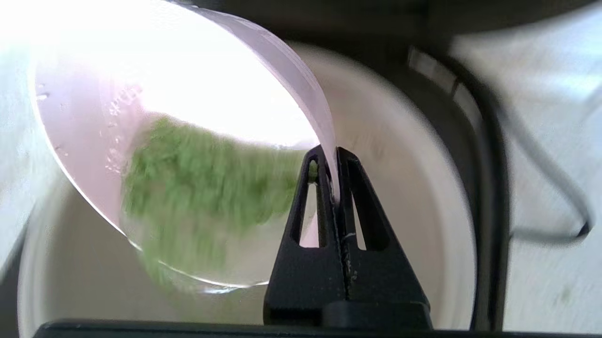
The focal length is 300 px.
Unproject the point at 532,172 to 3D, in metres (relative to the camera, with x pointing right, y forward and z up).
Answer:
(0.245, 0.319, -0.002)

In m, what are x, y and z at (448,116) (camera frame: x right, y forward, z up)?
(0.093, 0.192, 0.034)

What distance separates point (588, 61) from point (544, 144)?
98mm

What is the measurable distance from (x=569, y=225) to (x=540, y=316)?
0.096 metres

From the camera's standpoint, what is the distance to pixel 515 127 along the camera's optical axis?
1.089ft

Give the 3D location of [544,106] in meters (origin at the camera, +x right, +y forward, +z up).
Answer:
(0.270, 0.334, 0.071)

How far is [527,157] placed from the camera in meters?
0.323

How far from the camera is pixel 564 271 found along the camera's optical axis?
28.9cm

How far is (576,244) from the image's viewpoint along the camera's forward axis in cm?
29.4

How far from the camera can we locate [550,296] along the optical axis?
0.283m

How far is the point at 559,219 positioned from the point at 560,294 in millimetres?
72

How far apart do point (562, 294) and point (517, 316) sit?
4.8 centimetres

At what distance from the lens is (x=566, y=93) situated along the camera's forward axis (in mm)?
331

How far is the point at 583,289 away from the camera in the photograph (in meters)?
0.282

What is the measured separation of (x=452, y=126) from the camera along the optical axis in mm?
191

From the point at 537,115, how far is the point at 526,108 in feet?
0.044

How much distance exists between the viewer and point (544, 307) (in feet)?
0.922
